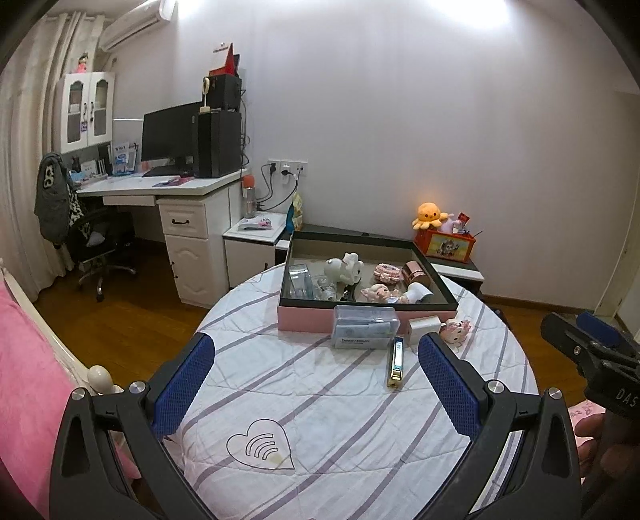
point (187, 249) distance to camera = 1.164 meters
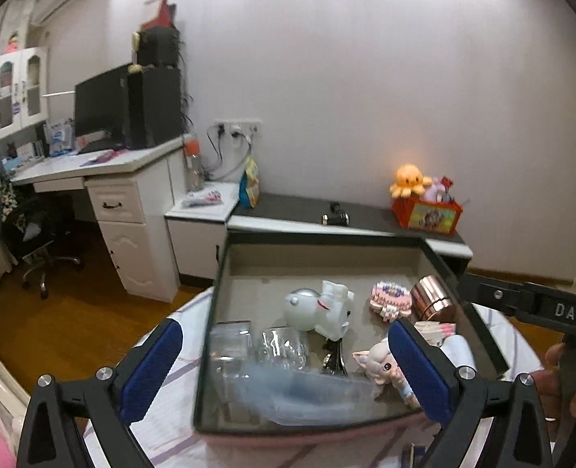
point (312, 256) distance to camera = 0.327 meters
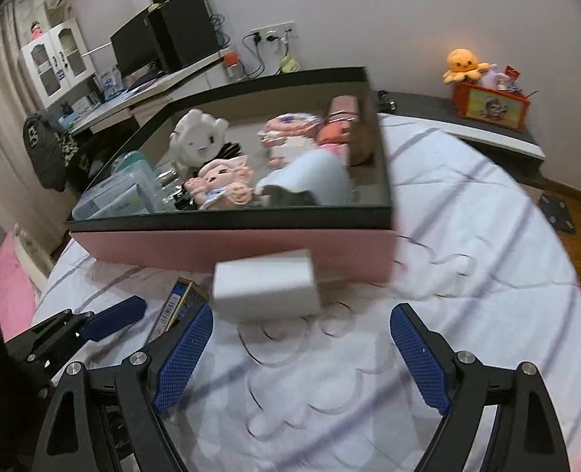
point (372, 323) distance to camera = 0.124 meters
